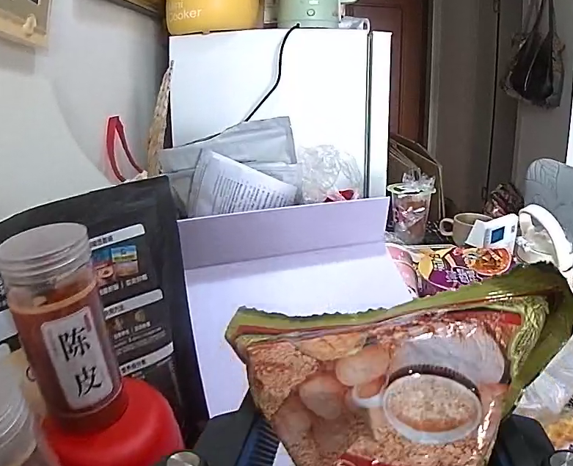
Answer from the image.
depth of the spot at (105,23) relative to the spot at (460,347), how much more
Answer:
Approximately 66.4 cm
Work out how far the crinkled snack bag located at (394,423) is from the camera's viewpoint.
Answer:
Approximately 6.9 cm
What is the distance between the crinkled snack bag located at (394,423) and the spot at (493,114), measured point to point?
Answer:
Approximately 325.4 cm
